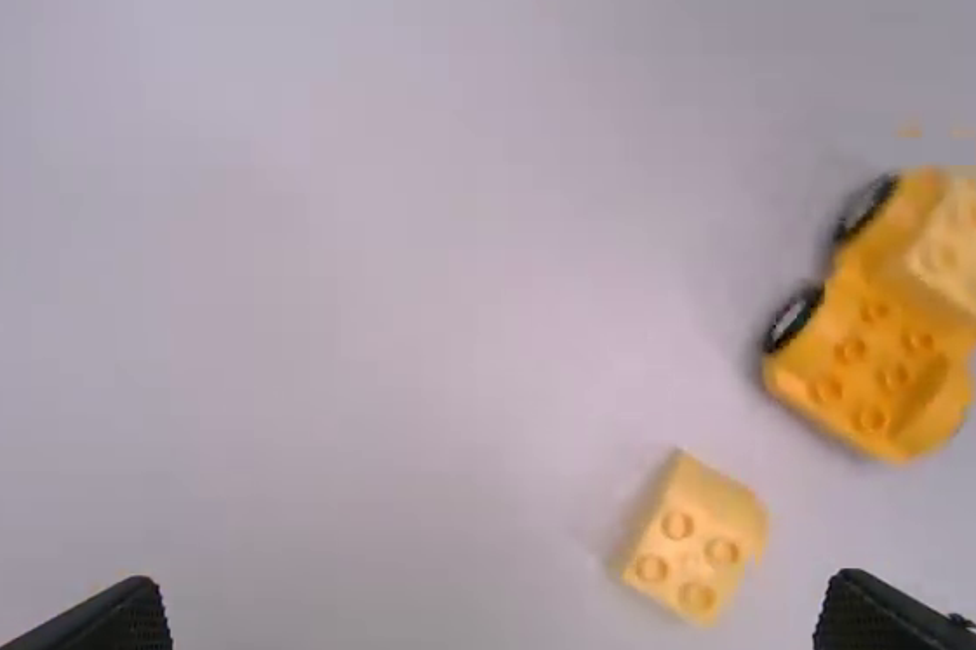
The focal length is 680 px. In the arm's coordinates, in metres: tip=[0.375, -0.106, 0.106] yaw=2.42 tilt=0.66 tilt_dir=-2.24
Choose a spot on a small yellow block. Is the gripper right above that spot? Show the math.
Small yellow block: at (703, 532)
Where the gripper would land: (513, 549)
Gap right in the picture ≈ 0.058 m
Gap up in the picture ≈ 0.006 m
Picture right, in the arm's axes = (cos(yaw), sin(yaw)) = (cos(2.42), sin(2.42)) = (-0.751, 0.661)
Picture up, in the arm's axes = (-sin(yaw), cos(yaw)) = (-0.661, -0.751)
Move = gap right * picture right + gap up * picture up = 0.058 * (-0.751, 0.661) + 0.006 * (-0.661, -0.751) = (-0.048, 0.034) m
Target = tip + move = (0.375, -0.106) + (-0.048, 0.034) = (0.327, -0.072) m
Distance to move = sqrt((-0.048)^2 + 0.034^2) = 0.059 m
Lined up (within 0.02 m)? 0.059 >= 0.02, so no
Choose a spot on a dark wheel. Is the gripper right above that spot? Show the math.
Dark wheel: at (795, 315)
Where the gripper would land: (513, 549)
Gap right in the picture ≈ 0.090 m
Gap up in the picture ≈ 0.073 m
Picture right, in the arm's axes = (cos(yaw), sin(yaw)) = (cos(2.42), sin(2.42)) = (-0.751, 0.661)
Picture up, in the arm's axes = (-sin(yaw), cos(yaw)) = (-0.661, -0.751)
Move = gap right * picture right + gap up * picture up = 0.090 * (-0.751, 0.661) + 0.073 * (-0.661, -0.751) = (-0.116, 0.005) m
Target = tip + move = (0.375, -0.106) + (-0.116, 0.005) = (0.259, -0.101) m
Distance to move = sqrt((-0.116)^2 + 0.005^2) = 0.116 m
Lined up (within 0.02 m)? 0.116 >= 0.02, so no
